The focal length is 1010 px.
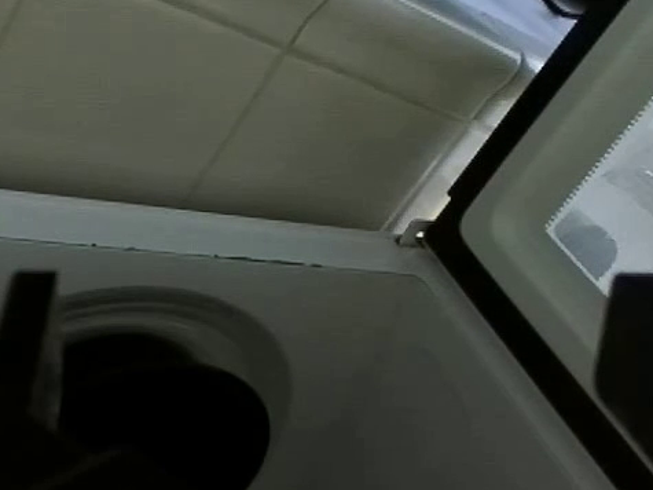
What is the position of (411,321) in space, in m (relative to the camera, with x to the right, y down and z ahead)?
(0.051, 0.048, 0.665)

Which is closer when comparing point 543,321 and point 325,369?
point 543,321

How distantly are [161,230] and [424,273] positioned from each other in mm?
183

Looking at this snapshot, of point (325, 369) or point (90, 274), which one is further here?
point (325, 369)

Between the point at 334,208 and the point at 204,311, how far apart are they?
121 millimetres

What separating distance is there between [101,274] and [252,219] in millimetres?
110

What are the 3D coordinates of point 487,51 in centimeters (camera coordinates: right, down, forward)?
(9.3, -11.6, 62.5)

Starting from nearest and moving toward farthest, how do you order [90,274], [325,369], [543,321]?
[90,274]
[543,321]
[325,369]

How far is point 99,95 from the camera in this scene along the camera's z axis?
528mm

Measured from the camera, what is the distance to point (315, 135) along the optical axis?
613 millimetres

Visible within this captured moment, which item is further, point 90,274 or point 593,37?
point 593,37

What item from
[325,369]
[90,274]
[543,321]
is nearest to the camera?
[90,274]

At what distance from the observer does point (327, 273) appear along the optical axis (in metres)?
0.618

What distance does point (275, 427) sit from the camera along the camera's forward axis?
0.693 m

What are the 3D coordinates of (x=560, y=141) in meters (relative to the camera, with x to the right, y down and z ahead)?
(0.139, -0.064, 0.652)

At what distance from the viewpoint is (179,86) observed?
0.547m

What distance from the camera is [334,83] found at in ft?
1.943

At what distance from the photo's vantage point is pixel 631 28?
24.18 inches

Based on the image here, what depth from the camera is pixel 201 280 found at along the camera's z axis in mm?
576

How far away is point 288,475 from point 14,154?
1.051 ft

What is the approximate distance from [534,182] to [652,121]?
7.7 cm

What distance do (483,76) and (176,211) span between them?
206 mm

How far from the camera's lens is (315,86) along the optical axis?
1.929 feet
